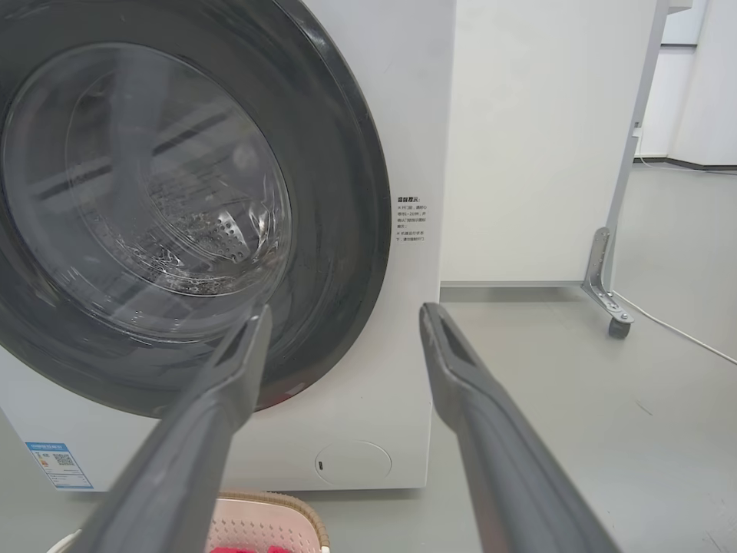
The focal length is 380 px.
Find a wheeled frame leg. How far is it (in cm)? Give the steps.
Pixel: (592, 286)
Opposite edges: (591, 244), (616, 337)
Size in pixels = √((616 − 591)² + (337 − 244)²) = 96 px
Actual size ≈ 27.6 cm
Distance = focal length × actual size / size in pixels = 380 × 27.6 / 96 = 109.2 cm
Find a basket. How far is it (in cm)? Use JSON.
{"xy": [261, 519], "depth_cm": 49.0}
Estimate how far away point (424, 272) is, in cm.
42.6
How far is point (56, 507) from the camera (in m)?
0.64
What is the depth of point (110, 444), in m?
0.53
